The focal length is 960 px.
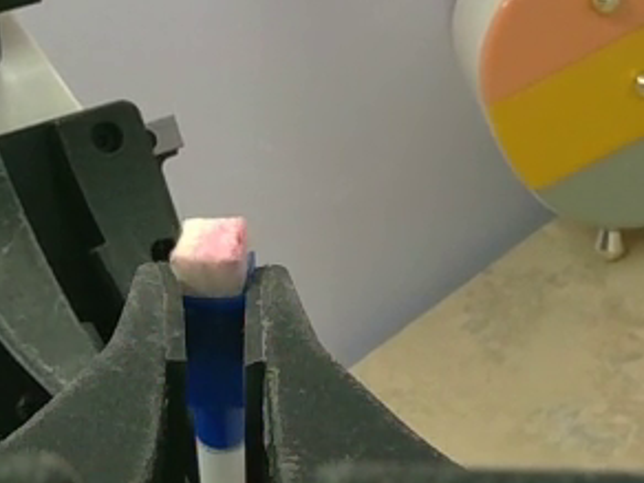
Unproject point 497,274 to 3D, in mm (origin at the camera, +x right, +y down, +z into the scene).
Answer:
(154, 28, 877)

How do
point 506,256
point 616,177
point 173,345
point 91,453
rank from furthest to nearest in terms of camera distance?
1. point 506,256
2. point 616,177
3. point 173,345
4. point 91,453

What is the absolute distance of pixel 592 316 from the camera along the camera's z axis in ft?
2.511

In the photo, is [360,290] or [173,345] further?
[360,290]

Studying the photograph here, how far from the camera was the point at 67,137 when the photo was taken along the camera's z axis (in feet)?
0.709

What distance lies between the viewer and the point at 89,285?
0.695 feet

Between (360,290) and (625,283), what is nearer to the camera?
(625,283)

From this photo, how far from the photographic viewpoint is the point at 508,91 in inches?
28.88

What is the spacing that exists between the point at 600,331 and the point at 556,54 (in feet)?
0.695

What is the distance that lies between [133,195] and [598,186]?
23.80 inches

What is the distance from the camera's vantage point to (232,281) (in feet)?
0.424

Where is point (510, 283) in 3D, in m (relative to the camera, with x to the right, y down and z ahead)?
(0.161, 0.035, 0.854)

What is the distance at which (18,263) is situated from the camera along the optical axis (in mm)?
202

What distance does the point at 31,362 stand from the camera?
192 millimetres

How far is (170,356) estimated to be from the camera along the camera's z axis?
10.3 centimetres

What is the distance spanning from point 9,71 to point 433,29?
0.680 metres

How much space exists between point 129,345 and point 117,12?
700 millimetres

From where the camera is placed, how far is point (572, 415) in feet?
2.260

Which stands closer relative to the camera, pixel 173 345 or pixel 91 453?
pixel 91 453

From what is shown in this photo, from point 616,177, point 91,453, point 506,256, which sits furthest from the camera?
point 506,256

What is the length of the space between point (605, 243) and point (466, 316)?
0.130 meters

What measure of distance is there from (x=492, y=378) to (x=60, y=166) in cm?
58.9

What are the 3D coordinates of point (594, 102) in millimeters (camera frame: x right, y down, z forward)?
(203, -106, 736)
